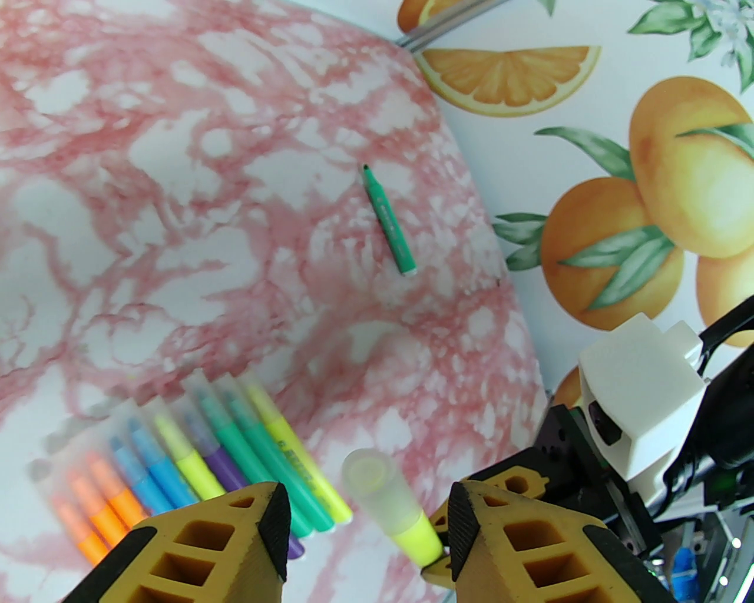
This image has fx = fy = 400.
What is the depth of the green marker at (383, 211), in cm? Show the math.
Actual span: about 12.2 cm
Opposite edges: (364, 164), (410, 274)
Span in the image = sqrt((410 - 364)^2 + (274 - 164)^2) = 119 px
Depth = focal length * actual span / span in the image = 400 * 12.2 / 119 = 41.0 cm
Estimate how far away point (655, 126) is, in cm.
45.6
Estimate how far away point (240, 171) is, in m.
0.279
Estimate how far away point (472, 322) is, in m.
0.494
